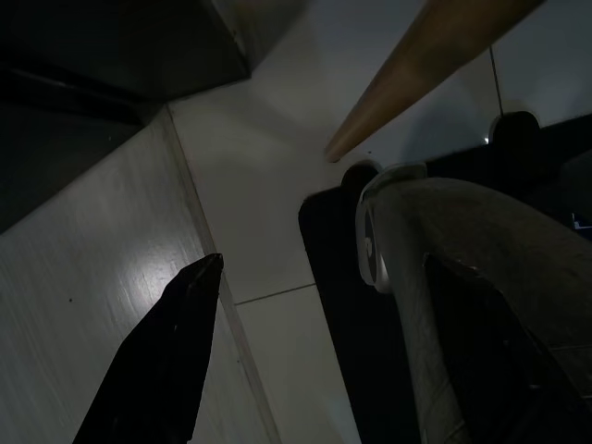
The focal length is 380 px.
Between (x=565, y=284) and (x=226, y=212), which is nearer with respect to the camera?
(x=565, y=284)

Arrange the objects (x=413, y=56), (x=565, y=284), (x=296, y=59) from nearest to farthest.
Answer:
1. (x=565, y=284)
2. (x=413, y=56)
3. (x=296, y=59)

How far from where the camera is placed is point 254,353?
588 mm

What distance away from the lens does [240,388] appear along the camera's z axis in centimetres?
59.4

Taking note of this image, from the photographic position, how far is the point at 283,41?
0.496 metres

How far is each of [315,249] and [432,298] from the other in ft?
1.465

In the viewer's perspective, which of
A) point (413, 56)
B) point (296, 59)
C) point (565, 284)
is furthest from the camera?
point (296, 59)

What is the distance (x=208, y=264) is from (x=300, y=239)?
452 millimetres

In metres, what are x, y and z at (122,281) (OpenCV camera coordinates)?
(-0.265, 0.092, 0.565)

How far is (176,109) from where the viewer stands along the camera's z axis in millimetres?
522

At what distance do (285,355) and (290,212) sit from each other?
0.227 meters

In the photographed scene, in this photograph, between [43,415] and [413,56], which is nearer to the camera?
[413,56]

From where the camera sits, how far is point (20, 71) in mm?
274

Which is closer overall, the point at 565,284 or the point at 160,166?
the point at 565,284

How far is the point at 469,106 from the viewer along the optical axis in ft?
1.669

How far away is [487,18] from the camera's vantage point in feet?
0.375

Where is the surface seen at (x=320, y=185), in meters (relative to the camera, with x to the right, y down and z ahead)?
(0.030, -0.050, 0.536)

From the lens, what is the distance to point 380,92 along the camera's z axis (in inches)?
7.47

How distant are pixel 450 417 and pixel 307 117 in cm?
45.9

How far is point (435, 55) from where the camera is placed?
0.140m

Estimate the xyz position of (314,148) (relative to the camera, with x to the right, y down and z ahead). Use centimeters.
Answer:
(2.1, -10.0, 52.5)

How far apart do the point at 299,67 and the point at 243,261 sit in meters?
0.285

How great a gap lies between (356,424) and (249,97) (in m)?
0.528
